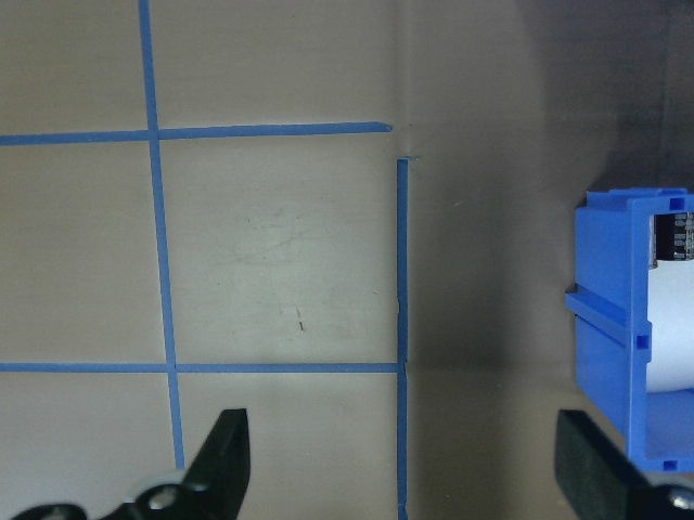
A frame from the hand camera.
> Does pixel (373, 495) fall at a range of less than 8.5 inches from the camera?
nope
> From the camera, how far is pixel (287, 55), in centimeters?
Looks like 46.9 centimeters.
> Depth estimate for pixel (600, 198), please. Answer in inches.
I'd say 17.4 inches.
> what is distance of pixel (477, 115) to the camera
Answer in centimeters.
It's roughly 46.7 centimeters from the lens.
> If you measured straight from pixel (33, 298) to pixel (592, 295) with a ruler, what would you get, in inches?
I get 21.8 inches.
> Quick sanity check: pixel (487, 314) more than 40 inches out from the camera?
nope
